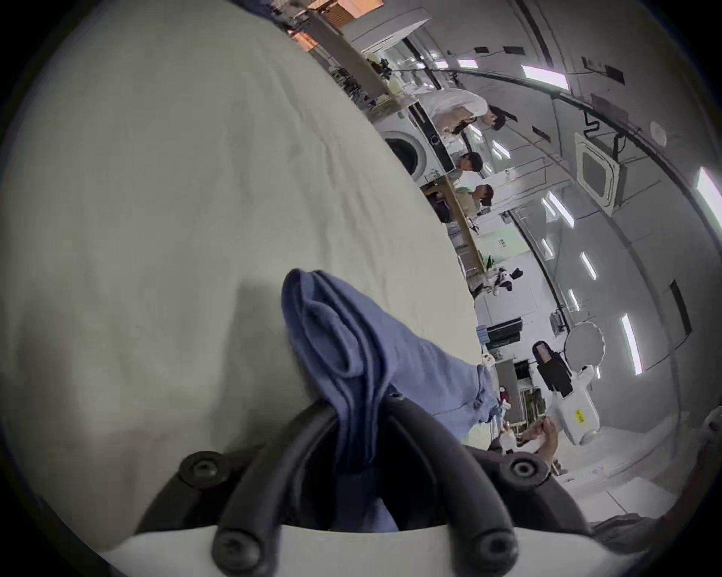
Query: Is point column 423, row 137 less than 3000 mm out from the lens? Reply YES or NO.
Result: YES.
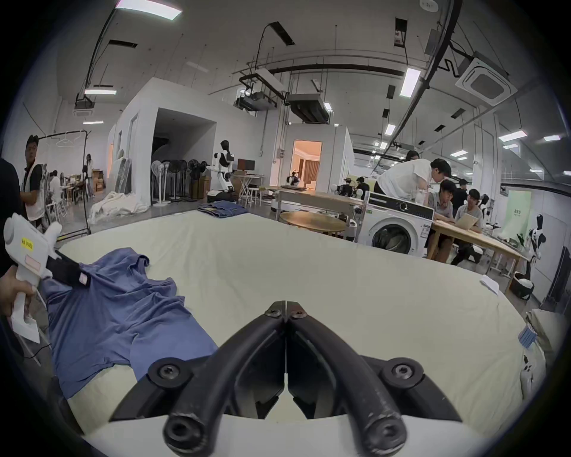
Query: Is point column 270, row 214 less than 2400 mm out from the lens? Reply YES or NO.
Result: NO.
